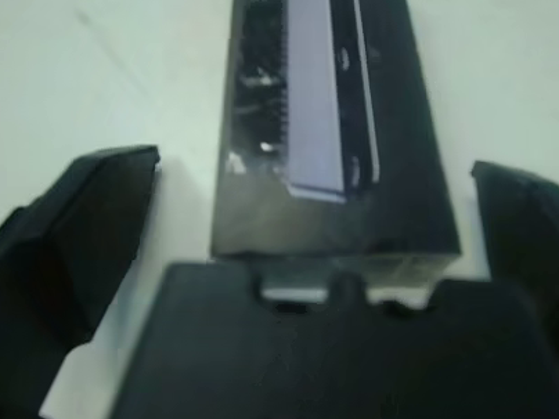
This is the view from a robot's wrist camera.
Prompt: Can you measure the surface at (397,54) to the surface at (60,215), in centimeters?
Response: 9.1

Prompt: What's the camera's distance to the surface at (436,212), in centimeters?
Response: 9.0

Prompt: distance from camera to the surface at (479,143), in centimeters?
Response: 12.9

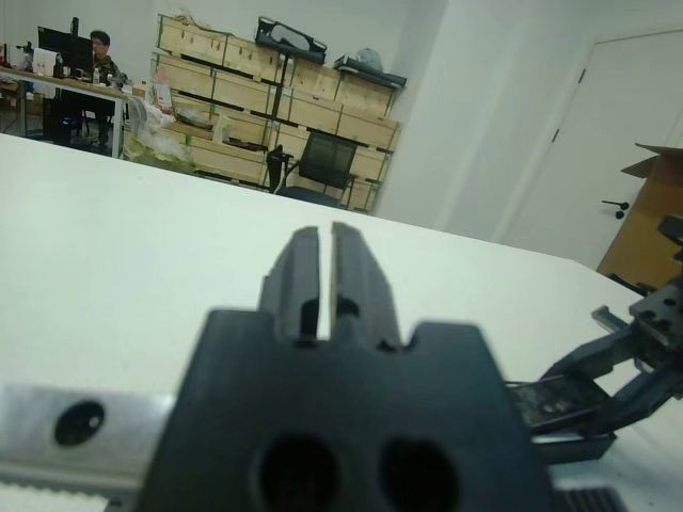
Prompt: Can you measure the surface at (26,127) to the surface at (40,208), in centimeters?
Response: 376.9

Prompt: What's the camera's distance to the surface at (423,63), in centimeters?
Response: 238.0

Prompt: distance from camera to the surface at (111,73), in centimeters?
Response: 273.6

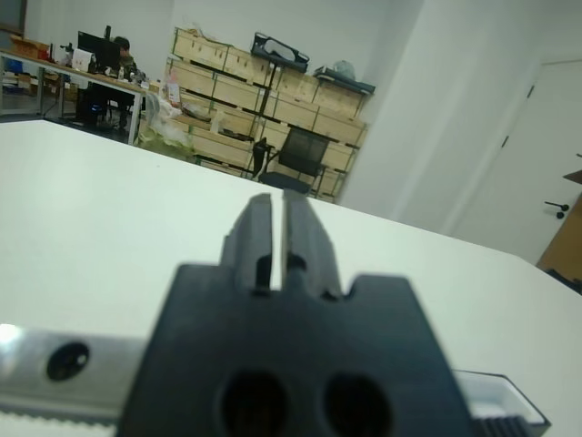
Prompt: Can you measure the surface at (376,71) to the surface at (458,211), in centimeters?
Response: 161.6

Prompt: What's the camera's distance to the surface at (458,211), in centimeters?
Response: 267.9

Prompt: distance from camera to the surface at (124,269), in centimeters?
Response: 24.4

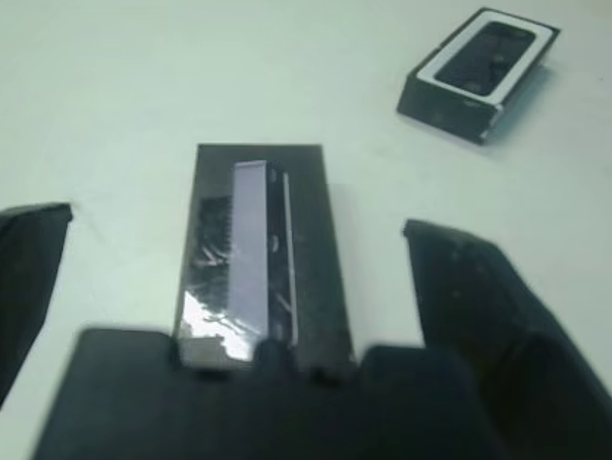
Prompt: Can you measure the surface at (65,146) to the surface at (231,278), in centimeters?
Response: 13.6

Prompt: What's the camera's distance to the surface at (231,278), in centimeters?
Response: 13.9

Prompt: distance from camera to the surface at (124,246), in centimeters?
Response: 17.4

